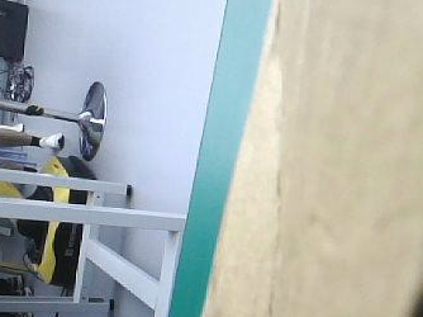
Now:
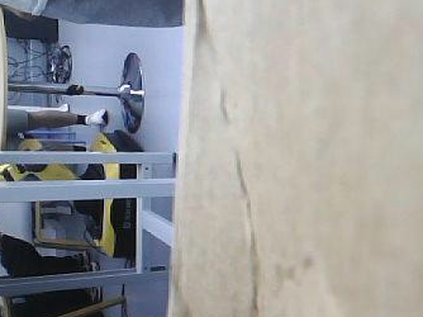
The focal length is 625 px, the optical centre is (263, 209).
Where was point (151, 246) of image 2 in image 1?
[92, 276]
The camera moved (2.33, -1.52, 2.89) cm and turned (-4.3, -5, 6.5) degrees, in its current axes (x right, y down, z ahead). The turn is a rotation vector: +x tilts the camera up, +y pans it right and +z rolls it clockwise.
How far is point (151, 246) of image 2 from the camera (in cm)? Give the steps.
Match in image 1: (92, 276)
Lens distortion: small
With the camera's turn undone = (92, 276) rotated by (4.3, 5, -6.5) degrees = (156, 243)
Shift in x = 156 − 151 = 5 px, too small to triangulate
Depth ≈ 323.6 cm
